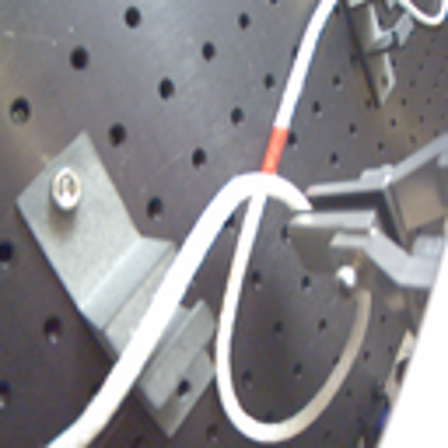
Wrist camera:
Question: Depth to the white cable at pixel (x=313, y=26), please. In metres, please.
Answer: 0.174 m.

